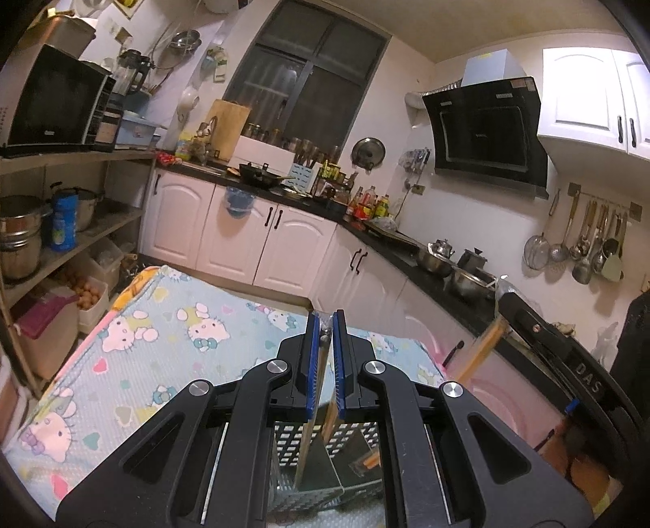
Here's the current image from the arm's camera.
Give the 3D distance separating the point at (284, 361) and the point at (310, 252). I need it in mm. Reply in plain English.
The point at (284, 361) and the point at (310, 252) are 1594 millimetres apart.
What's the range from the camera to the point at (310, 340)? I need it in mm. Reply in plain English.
Looking through the camera, the point at (310, 340) is about 94 millimetres away.
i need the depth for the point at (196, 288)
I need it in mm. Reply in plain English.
The point at (196, 288) lies at roughly 515 millimetres from the camera.
